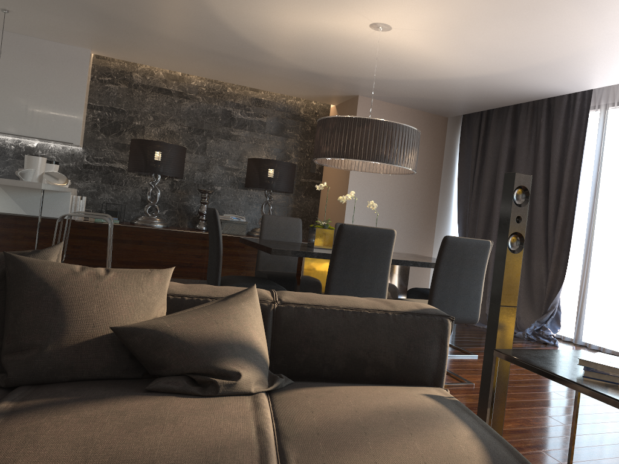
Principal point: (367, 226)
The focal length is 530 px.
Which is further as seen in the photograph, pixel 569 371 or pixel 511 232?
pixel 511 232

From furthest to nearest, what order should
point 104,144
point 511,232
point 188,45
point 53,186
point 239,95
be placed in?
point 239,95, point 104,144, point 188,45, point 53,186, point 511,232

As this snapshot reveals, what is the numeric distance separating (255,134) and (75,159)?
2070mm

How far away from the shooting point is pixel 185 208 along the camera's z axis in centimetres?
650

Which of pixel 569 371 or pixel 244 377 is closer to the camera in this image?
pixel 244 377

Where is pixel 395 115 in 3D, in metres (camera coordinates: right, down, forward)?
(0.34, -1.37, 6.58)

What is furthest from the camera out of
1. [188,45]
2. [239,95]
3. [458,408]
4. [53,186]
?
[239,95]

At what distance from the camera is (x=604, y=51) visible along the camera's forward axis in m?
4.05

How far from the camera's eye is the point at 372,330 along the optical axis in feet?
6.44

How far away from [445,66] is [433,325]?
11.2 ft

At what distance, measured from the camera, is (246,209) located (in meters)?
6.80

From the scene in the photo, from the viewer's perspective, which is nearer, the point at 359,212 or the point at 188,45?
the point at 188,45

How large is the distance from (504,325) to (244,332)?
1.17 meters

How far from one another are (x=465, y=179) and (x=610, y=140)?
204 centimetres

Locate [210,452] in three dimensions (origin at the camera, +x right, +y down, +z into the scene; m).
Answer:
(-0.35, 0.51, 1.19)

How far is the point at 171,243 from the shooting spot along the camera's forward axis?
579cm

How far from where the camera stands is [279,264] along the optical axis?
4.73m

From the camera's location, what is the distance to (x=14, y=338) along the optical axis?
57.6 inches

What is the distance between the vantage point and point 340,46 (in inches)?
184

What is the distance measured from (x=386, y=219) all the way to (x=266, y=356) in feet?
16.3

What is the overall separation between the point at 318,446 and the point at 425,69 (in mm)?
4297

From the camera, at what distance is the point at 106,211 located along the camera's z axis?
580cm

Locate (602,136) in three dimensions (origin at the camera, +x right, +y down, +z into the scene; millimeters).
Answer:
(2406, -923, 5457)
